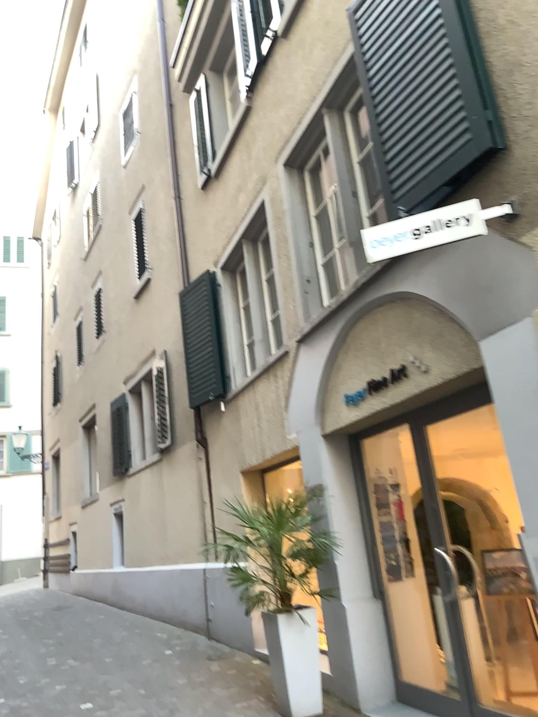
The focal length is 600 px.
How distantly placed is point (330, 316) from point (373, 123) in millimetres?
1482

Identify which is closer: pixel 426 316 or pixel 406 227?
pixel 406 227

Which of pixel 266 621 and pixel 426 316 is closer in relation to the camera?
pixel 426 316

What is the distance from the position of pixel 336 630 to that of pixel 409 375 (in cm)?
201

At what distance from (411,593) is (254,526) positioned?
1350mm

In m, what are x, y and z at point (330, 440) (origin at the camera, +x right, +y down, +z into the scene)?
(0.47, 0.64, 4.64)

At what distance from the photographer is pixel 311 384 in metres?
4.83

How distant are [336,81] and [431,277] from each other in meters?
2.20

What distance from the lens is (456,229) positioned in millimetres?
2850

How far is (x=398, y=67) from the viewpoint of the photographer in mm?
3426

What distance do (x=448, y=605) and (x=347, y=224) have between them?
112 inches

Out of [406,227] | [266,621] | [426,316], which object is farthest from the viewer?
[266,621]

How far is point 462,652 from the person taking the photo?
143 inches

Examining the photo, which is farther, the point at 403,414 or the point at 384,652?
the point at 384,652

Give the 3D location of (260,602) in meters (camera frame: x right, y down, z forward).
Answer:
(-0.07, 1.81, 4.42)

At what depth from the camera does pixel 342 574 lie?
4445 millimetres

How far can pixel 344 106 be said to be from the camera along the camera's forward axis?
15.8 feet

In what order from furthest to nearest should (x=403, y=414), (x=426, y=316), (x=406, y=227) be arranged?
(x=403, y=414) → (x=426, y=316) → (x=406, y=227)

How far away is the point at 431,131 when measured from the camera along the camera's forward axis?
3166 millimetres

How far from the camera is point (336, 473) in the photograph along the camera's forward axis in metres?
4.66

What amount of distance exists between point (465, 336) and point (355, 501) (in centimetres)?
190

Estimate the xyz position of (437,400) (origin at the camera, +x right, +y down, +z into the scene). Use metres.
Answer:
(1.04, 0.27, 3.73)

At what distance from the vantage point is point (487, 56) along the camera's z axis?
2984 millimetres
